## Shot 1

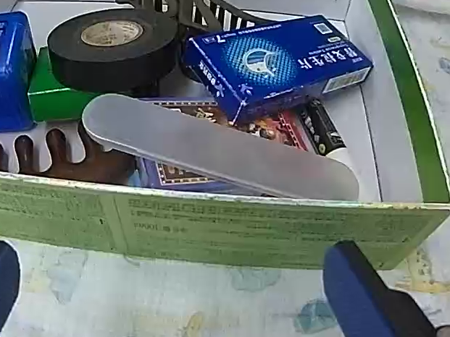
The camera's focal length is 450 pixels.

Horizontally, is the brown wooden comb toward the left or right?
Left.

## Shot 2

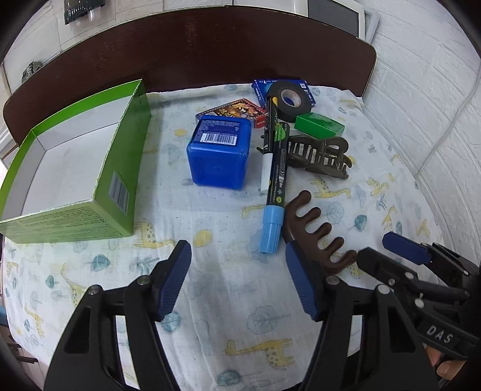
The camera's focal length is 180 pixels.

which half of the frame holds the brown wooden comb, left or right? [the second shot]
Right.

